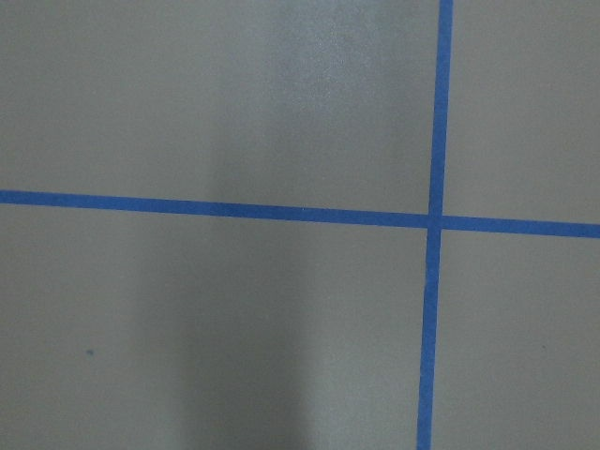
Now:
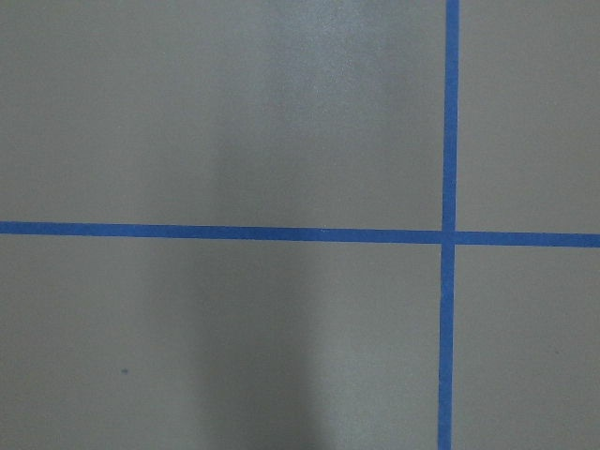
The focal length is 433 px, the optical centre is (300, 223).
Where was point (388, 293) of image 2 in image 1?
[371, 279]
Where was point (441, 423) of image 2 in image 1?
[421, 417]
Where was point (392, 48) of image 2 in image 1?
[383, 26]
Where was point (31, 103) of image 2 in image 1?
[6, 68]
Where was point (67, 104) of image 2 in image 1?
[43, 70]
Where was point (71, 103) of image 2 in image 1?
[48, 69]
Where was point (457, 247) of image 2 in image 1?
[443, 231]
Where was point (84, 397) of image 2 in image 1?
[45, 379]
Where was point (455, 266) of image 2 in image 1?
[441, 253]
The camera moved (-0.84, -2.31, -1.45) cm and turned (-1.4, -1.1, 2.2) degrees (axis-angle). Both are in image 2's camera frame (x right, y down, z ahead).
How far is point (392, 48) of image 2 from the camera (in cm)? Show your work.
In image 1: (383, 26)
Lens distortion: small
Without the rotation = (383, 26) rotated by (1.4, 1.1, -2.2) degrees = (385, 9)
Shift in y = 9 − 48 = -39 px
Pixels from centre = 9 − 223 = -214 px
Depth = (focal length × move down − pixels from centre × move ahead) / shift = (433 × (-2.31) − (-214) × (-1.45)) / (-39) = (-1000.23 − 310.3) / (-39) = -1310.53 / (-39) = 33.6 cm
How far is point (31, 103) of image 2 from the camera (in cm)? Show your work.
In image 1: (6, 68)
Lens distortion: small
Without the rotation = (6, 68) rotated by (1.4, 1.1, -2.2) degrees = (10, 69)
Shift in y = 69 − 103 = -34 px
Pixels from centre = 69 − 223 = -154 px
Depth = (focal length × move down − pixels from centre × move ahead) / shift = (433 × (-2.31) − (-154) × (-1.45)) / (-34) = (-1000.23 − 223.3) / (-34) = -1223.53 / (-34) = 36.0 cm
